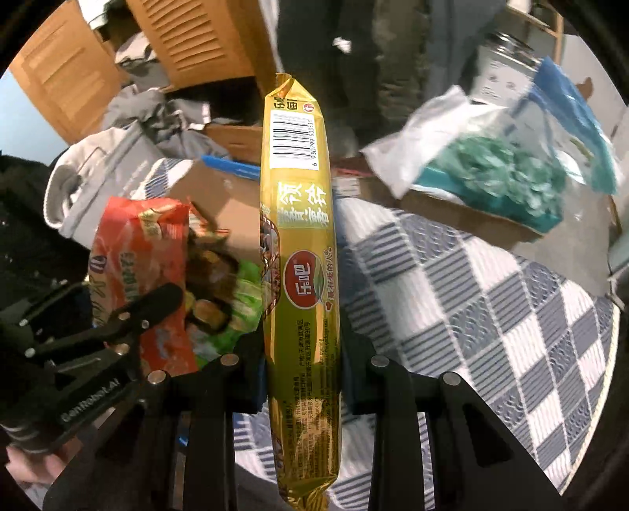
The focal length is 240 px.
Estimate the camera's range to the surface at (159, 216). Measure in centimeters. 14.1 cm
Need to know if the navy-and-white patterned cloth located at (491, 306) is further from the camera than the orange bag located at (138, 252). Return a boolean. true
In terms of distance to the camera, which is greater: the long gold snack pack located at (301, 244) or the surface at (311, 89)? the surface at (311, 89)
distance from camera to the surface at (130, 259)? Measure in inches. 5.2 in
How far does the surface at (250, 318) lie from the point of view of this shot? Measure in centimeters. 23.1 cm
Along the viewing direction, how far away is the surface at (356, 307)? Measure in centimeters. 28.4 cm
